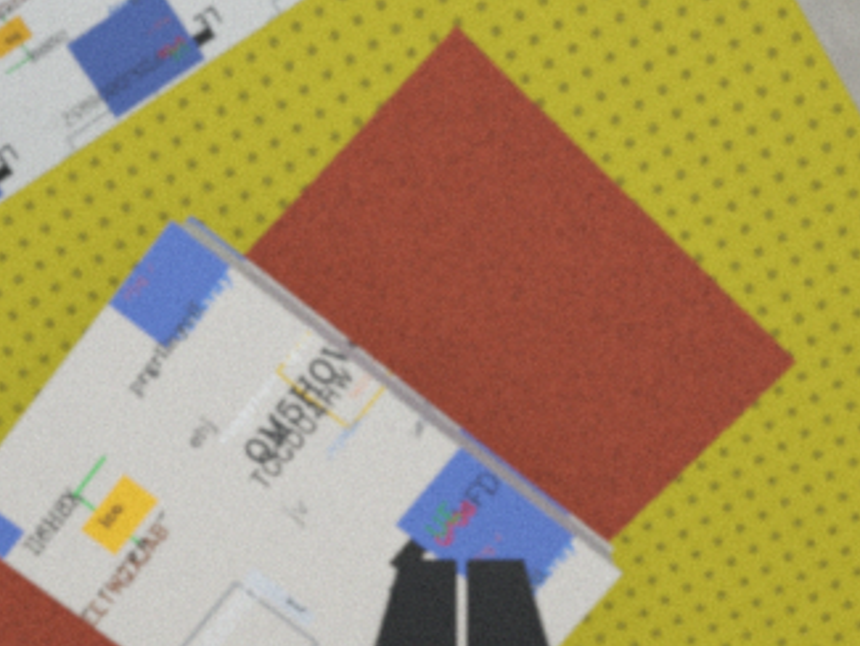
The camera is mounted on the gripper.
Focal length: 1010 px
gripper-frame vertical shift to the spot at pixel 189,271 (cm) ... 0.6 up
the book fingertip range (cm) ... 32.0
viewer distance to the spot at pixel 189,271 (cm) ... 42.3
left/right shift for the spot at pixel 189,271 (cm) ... 11.4 to the left
